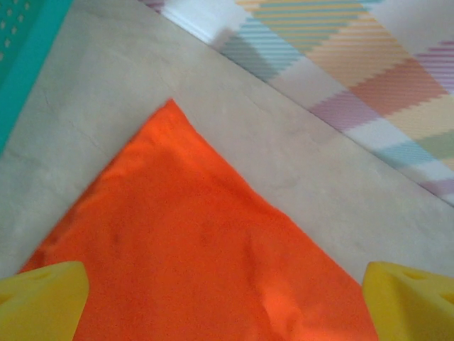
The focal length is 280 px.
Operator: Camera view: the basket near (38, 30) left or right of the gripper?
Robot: Left, judging by the image.
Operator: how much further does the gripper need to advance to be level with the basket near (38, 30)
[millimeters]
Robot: That'd be 133mm.
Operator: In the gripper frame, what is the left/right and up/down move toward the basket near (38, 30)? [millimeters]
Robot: The gripper should go 120mm to the left and 76mm up.
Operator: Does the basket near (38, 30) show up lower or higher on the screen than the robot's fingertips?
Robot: In the photo, the basket near (38, 30) appears higher than the robot's fingertips.
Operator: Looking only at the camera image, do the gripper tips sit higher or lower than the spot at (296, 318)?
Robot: In the camera image, the gripper tips appear higher than the spot at (296, 318).
